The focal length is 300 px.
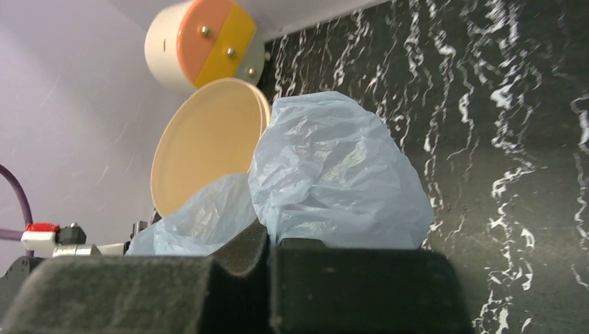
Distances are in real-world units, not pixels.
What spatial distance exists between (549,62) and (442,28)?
19.1cm

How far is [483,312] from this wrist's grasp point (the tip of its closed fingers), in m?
0.395

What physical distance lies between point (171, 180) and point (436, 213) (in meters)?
0.434

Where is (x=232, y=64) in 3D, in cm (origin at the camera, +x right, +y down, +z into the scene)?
(-14.9, -25.1, 71.5)

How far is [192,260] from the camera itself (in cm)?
3.3

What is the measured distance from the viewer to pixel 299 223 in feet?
0.355

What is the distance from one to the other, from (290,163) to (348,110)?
0.038 m

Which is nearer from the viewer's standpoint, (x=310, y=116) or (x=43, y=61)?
(x=310, y=116)

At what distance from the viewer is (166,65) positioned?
666 mm

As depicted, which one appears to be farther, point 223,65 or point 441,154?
point 223,65

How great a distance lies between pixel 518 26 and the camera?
494 millimetres

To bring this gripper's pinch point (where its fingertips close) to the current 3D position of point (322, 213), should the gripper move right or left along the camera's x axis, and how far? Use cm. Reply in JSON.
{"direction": "right", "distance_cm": 1.8}

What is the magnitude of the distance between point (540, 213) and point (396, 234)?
1.317 feet

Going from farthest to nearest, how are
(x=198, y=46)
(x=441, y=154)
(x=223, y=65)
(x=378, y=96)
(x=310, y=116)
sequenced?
(x=223, y=65) > (x=198, y=46) > (x=378, y=96) > (x=441, y=154) > (x=310, y=116)

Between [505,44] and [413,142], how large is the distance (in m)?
0.216

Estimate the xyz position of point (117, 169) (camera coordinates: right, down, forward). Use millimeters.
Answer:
(-516, -2, 870)

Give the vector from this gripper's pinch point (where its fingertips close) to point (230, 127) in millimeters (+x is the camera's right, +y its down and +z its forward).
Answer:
(-107, -93, 386)

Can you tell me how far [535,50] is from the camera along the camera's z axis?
18.38 inches

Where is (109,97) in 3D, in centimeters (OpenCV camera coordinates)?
(-53.1, -20.8, 85.3)

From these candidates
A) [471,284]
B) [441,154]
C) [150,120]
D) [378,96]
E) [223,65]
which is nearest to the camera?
[471,284]

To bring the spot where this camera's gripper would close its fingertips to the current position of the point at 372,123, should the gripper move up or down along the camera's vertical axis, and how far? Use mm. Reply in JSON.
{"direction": "up", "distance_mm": 38}

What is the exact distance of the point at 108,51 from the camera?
2.799 ft

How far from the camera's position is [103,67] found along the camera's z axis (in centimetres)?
84.3

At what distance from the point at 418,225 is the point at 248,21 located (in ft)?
2.380

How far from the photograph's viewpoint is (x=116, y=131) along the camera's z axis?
0.867m

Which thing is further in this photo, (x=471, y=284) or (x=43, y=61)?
(x=43, y=61)

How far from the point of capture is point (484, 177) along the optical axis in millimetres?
447
